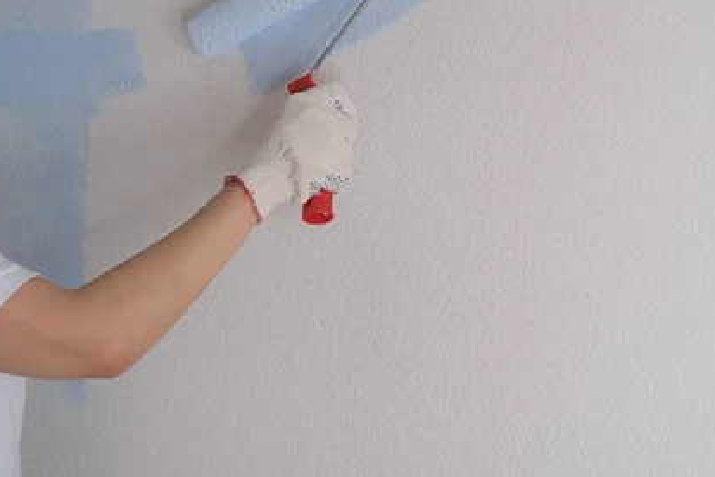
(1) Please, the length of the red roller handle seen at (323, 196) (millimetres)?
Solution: 157 millimetres.
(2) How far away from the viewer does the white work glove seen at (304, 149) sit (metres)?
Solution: 1.413 metres.
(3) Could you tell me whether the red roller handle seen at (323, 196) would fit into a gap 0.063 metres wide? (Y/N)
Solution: Y.
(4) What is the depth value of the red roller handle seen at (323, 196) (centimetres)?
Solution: 145.7 centimetres.
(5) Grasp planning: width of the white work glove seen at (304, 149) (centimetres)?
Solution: 9.3 centimetres.
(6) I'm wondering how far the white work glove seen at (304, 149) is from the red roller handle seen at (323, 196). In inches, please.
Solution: 2.7 inches.
